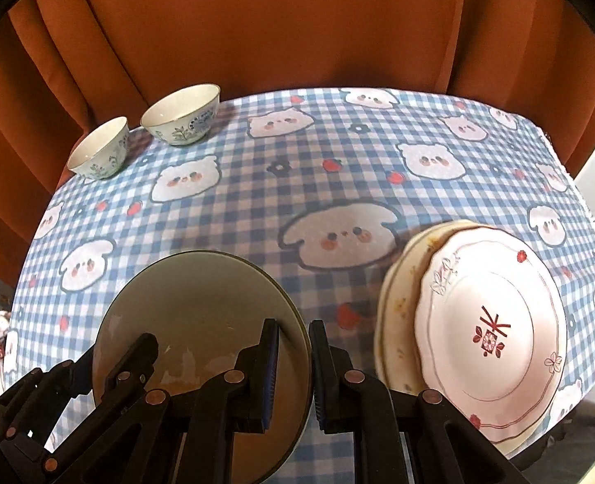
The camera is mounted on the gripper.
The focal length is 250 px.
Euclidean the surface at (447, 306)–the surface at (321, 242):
13.0 centimeters.
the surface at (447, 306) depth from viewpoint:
17.0 centimeters.
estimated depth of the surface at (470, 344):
15.6 centimeters.
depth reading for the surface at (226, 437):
5.1 centimeters.
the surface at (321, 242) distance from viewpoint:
24.4 centimeters.
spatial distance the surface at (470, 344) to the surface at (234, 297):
18.3 centimeters.
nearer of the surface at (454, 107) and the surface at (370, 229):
The surface at (370, 229).
